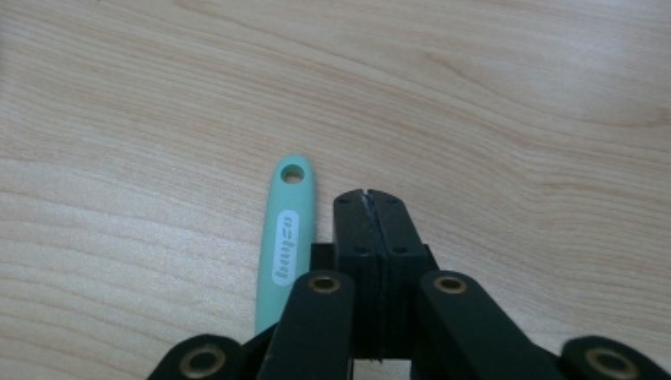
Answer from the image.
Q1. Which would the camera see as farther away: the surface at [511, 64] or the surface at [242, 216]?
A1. surface at [511, 64]

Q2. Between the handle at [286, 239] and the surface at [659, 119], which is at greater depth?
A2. surface at [659, 119]

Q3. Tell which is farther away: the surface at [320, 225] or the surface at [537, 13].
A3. surface at [537, 13]

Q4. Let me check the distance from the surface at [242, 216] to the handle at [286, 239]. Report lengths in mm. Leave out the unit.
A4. 22

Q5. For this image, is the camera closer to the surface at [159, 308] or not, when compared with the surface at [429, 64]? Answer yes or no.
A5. Yes

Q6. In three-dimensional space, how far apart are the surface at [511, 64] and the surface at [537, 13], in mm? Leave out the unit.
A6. 35

